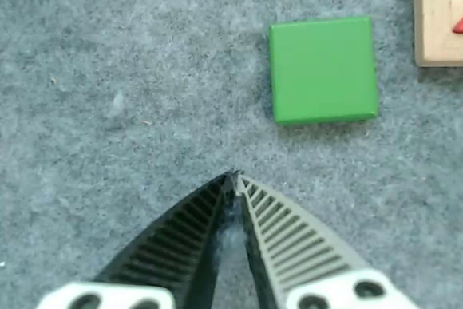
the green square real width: 3 cm
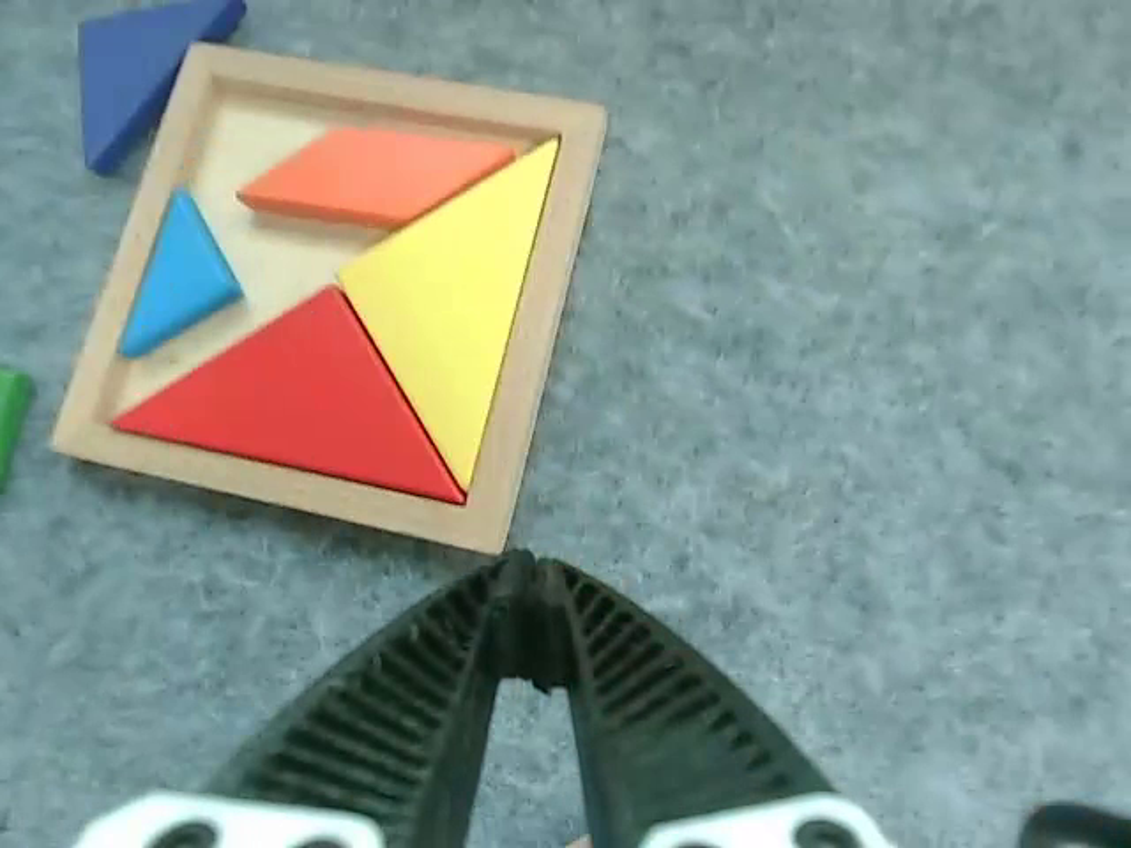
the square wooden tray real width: 12 cm
